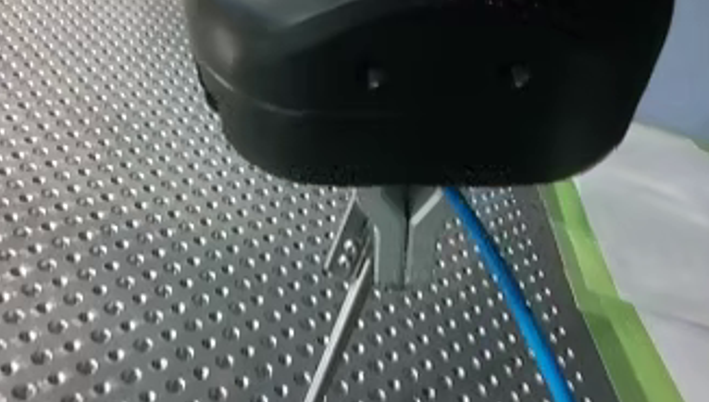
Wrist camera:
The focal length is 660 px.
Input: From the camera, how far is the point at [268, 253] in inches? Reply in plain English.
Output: The image puts the point at [268, 253] at a depth of 16.1 inches.
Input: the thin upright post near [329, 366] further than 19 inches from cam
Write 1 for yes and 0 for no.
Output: 0
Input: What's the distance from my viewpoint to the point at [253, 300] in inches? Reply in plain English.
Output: The distance from the camera to the point at [253, 300] is 14.7 inches.
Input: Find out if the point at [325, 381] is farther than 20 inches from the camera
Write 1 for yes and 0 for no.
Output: 0
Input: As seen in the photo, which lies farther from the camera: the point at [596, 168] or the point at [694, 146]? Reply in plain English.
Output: Looking at the point at [596, 168] and the point at [694, 146], the one further back is the point at [694, 146].
